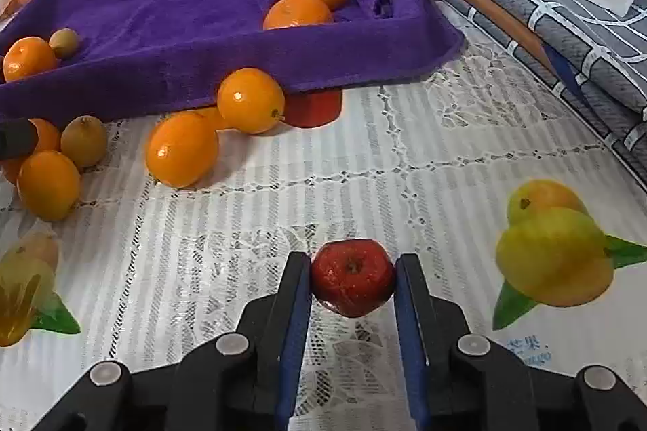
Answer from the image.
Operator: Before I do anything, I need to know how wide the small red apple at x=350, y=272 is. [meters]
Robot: Probably around 0.022 m.
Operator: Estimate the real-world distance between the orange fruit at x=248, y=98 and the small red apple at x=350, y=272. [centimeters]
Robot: Somewhere around 11.2 cm.
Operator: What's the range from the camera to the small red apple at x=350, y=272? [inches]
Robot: The depth is 4.3 in.
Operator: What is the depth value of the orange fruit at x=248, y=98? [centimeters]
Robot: The orange fruit at x=248, y=98 sits about 19.1 cm away.
